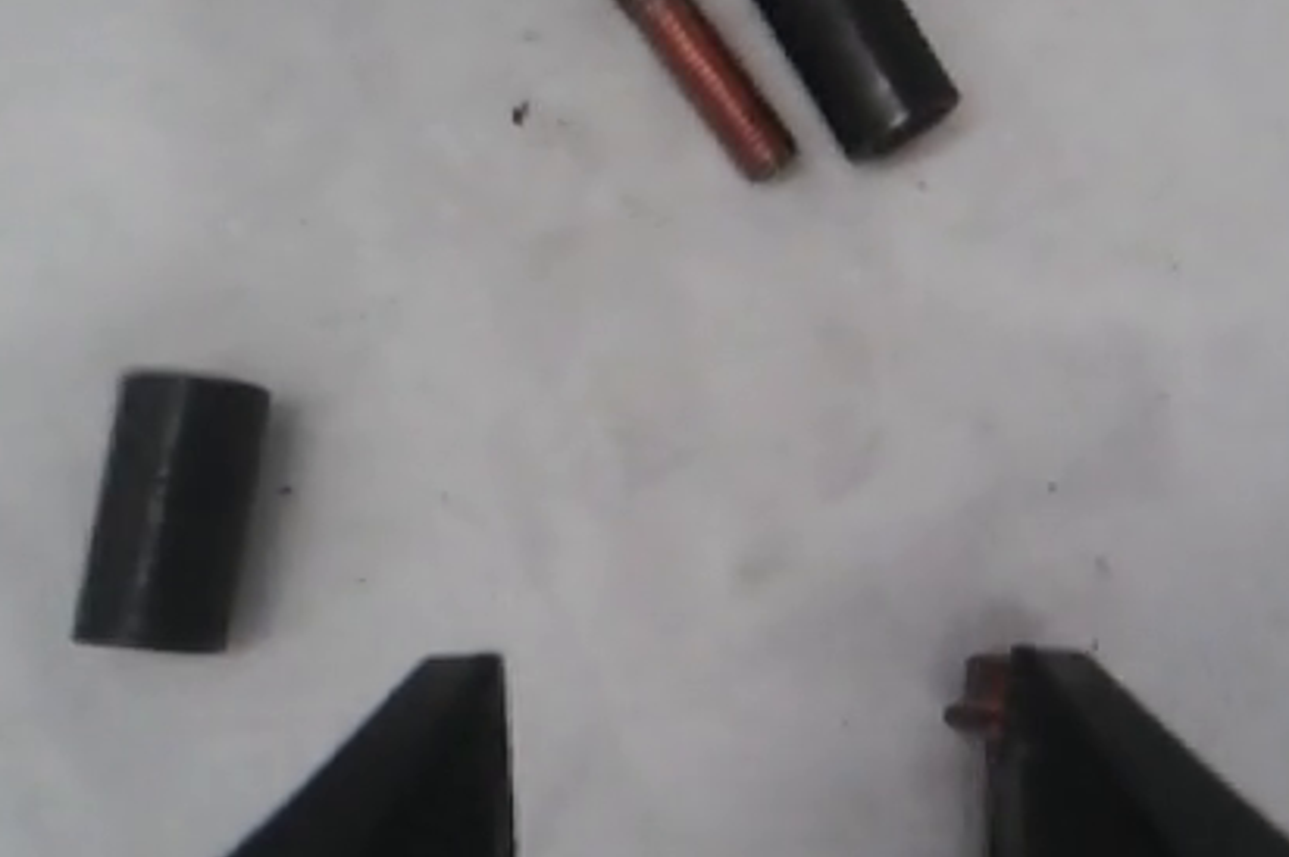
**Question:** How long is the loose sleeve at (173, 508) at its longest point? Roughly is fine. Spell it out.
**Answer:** Three centimetres

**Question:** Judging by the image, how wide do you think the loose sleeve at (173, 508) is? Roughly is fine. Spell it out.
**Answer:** Two centimetres

